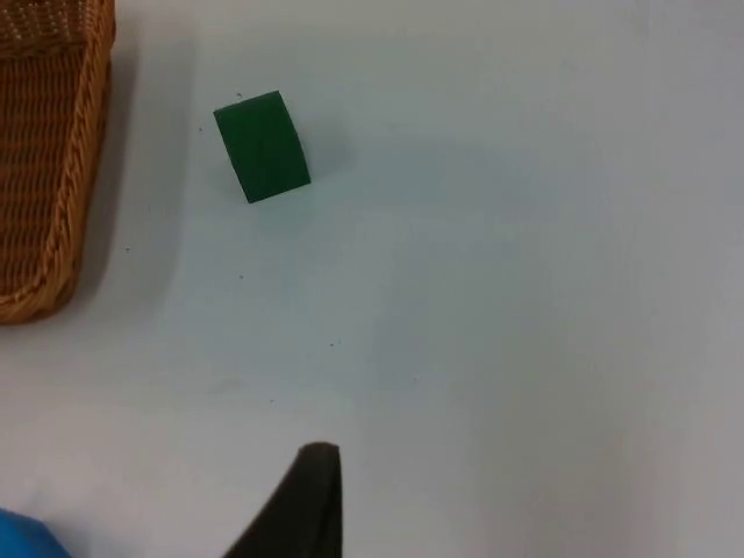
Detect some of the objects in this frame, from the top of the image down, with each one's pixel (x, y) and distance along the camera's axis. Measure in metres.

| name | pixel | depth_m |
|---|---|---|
| brown wicker basket | [55, 55] | 0.582 |
| green block | [259, 135] | 0.481 |

